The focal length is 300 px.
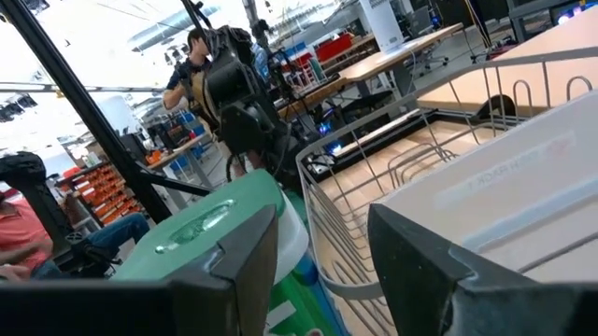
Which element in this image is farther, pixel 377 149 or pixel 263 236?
pixel 377 149

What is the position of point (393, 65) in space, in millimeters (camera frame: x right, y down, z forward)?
(707, -736, 2218)

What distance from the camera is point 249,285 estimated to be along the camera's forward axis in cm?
6.5

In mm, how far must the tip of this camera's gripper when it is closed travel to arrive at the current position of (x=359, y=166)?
606

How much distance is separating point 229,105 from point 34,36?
0.513m

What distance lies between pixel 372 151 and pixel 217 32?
432mm

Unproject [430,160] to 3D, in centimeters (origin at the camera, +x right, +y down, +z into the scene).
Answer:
(24.1, -1.0, 54.9)

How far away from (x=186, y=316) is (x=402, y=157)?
0.629 meters

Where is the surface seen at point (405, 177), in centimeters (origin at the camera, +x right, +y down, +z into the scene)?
(19.1, 2.2, 53.7)

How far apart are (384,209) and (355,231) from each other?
0.376m

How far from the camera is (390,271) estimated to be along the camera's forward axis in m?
0.088

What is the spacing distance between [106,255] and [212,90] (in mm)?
643

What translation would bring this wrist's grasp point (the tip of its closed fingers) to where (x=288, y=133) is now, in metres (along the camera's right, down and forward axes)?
(-0.027, -0.074, 0.406)

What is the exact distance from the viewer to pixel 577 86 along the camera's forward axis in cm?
51.7

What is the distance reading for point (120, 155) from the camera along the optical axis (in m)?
0.713

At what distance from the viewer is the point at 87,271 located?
823 mm

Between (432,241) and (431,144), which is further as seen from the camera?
(431,144)

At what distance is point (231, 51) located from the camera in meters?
0.537

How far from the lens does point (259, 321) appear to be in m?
0.076

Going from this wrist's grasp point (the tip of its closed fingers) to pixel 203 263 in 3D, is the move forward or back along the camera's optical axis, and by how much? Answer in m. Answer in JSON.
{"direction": "back", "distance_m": 0.046}

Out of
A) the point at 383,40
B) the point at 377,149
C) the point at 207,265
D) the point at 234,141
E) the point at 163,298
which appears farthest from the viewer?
the point at 383,40

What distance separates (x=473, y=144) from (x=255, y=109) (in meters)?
0.378

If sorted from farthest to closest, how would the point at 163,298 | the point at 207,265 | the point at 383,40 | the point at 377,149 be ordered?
1. the point at 383,40
2. the point at 377,149
3. the point at 207,265
4. the point at 163,298

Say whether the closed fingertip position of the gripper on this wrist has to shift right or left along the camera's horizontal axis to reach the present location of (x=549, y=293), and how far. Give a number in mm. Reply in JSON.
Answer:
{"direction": "right", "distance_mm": 24}

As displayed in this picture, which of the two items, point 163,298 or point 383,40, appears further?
point 383,40

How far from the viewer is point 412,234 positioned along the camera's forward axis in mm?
79

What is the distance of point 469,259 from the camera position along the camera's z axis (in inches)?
2.60
